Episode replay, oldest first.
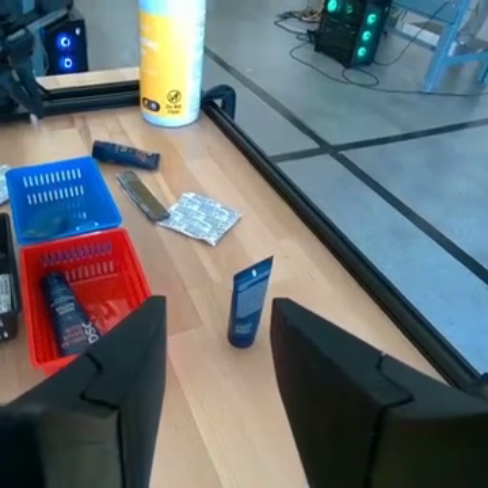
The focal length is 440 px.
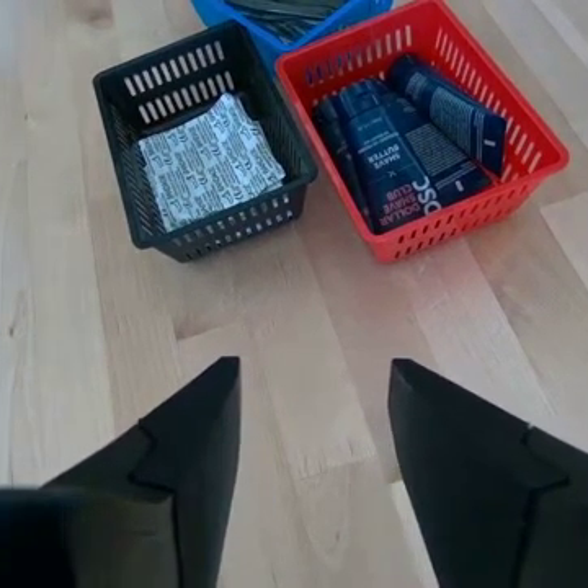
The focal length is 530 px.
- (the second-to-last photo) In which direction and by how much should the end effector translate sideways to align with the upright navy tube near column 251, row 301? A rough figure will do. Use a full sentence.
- The lateral shift required before the jaws line up with the upright navy tube near column 251, row 301 is 5 cm to the right.
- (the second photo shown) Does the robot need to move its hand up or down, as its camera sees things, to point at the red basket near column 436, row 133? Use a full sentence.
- For pointing at the red basket near column 436, row 133, the required shift in the wrist image is up.
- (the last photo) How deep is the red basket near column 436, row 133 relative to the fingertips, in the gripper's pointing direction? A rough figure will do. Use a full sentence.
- The approach-axis offset between the TCP and the red basket near column 436, row 133 is 25 cm.
